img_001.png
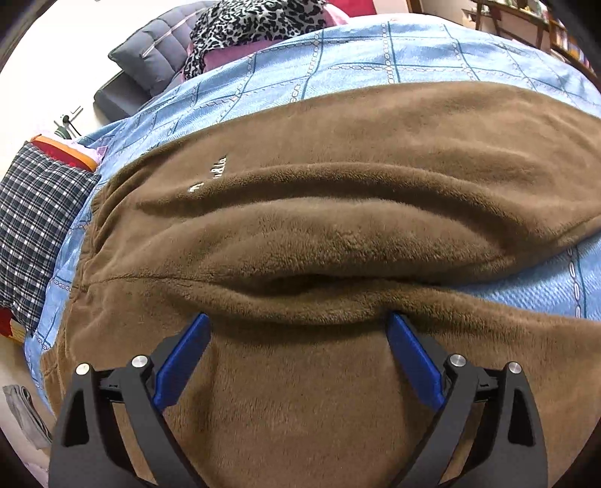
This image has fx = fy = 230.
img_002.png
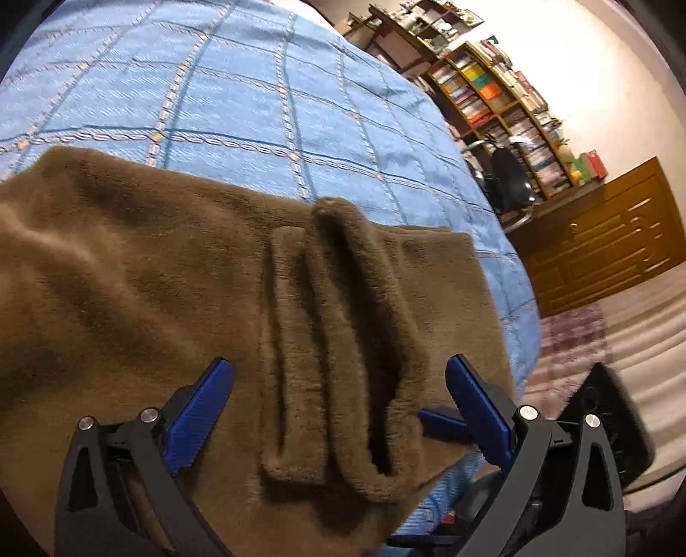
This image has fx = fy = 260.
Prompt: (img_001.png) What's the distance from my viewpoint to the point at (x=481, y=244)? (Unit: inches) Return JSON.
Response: {"value_in": 3.5}

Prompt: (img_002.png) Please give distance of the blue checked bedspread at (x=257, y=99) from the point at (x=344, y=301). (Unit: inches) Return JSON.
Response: {"value_in": 10.4}

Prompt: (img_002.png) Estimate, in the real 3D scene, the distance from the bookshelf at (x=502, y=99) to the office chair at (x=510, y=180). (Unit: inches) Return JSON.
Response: {"value_in": 36.4}

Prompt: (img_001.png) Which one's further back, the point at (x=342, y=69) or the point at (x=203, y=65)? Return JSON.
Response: {"value": "point at (x=203, y=65)"}

